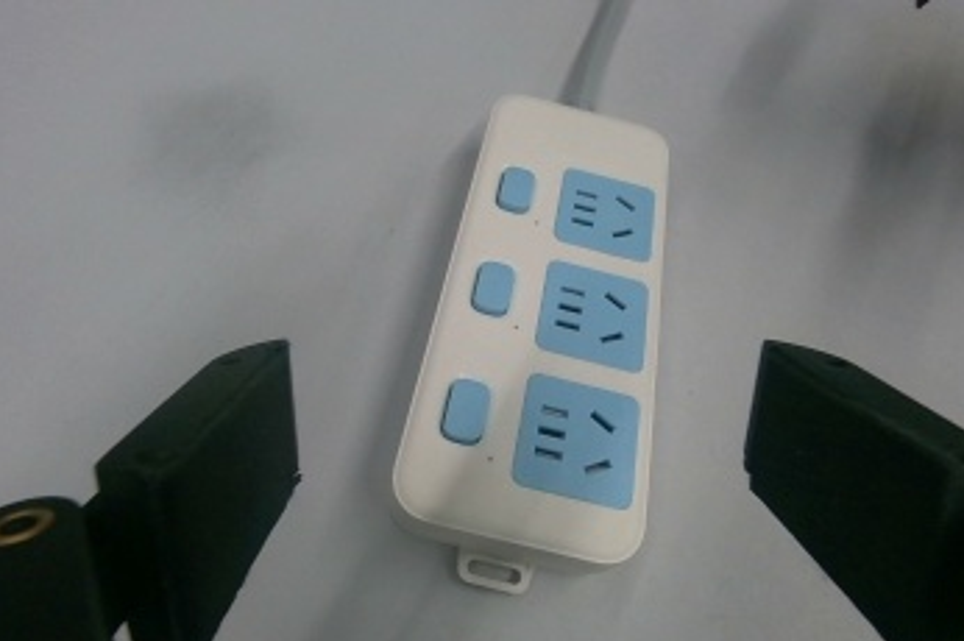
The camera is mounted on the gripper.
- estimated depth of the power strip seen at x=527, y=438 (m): 0.17
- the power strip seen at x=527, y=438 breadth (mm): 68
